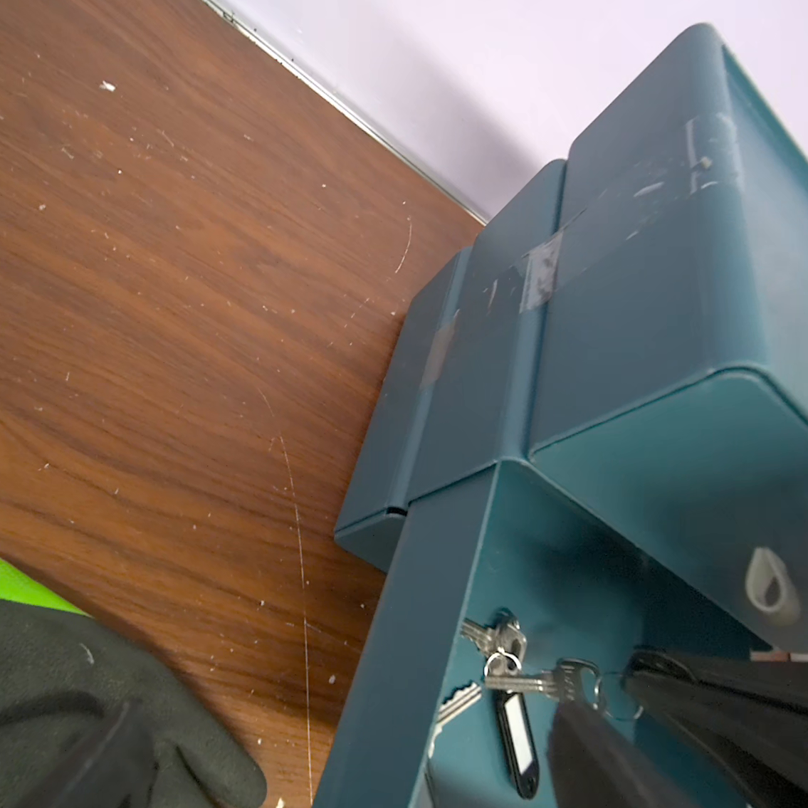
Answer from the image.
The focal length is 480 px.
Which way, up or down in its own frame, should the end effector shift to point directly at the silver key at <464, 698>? down
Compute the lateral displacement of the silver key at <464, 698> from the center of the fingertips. right 0.054 m
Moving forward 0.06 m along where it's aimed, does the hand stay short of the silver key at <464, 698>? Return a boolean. true
